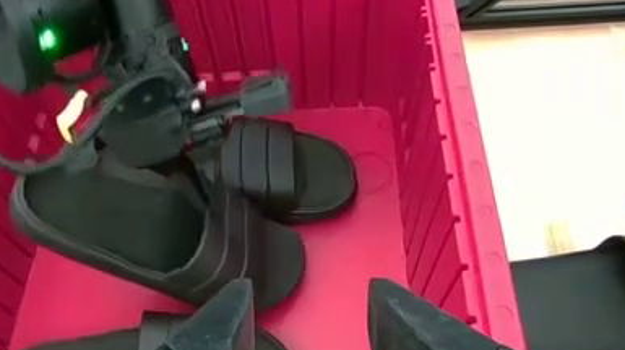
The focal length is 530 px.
Input: More than 6 inches between the camera and the spot at [392, 313]? (Y/N)
Output: N
Input: More than 19 inches between the camera and the spot at [143, 154]? (Y/N)
Output: N
Input: More than 15 inches between the camera and the spot at [12, 140]? (Y/N)
Output: Y
